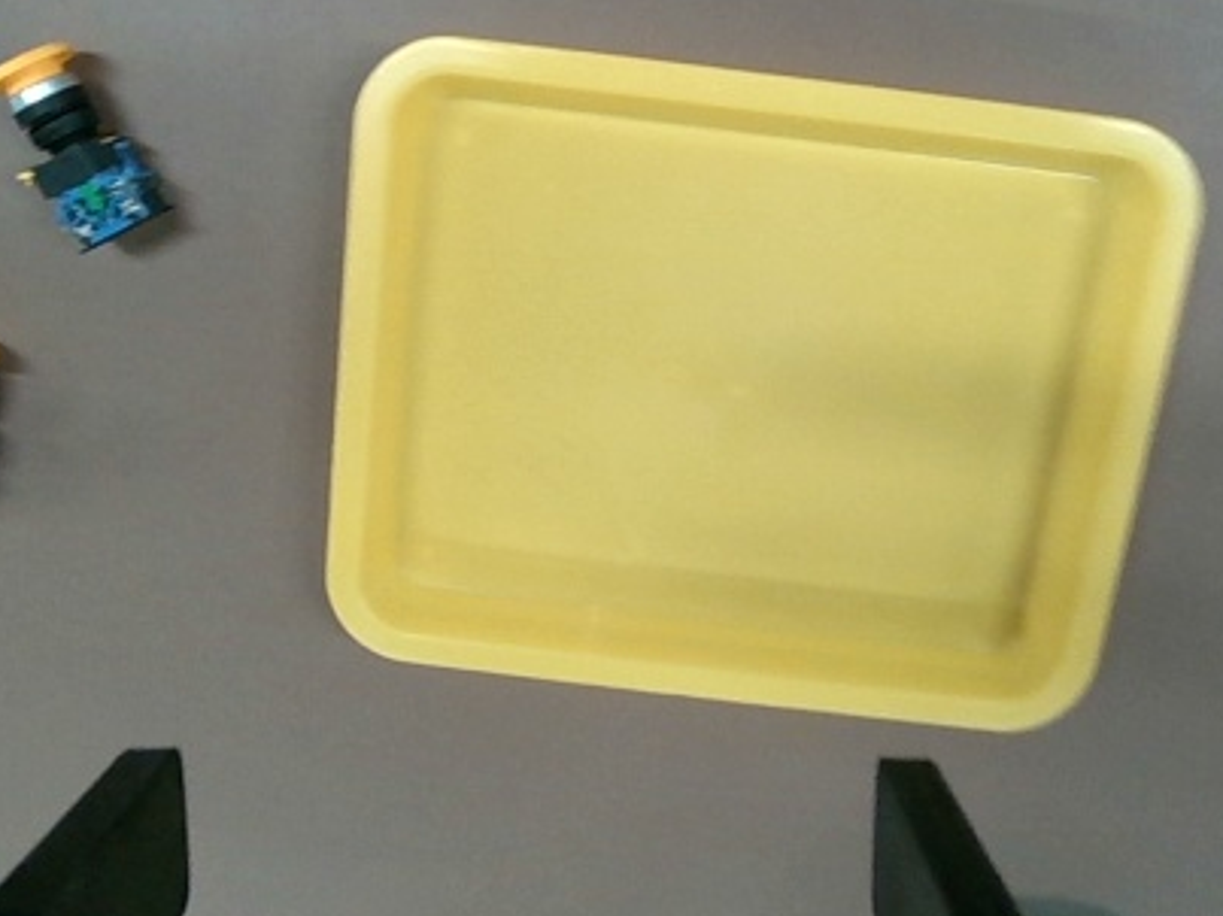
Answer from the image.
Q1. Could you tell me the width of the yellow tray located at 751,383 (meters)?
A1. 0.332 m

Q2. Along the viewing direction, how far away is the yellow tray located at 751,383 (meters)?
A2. 0.504 m

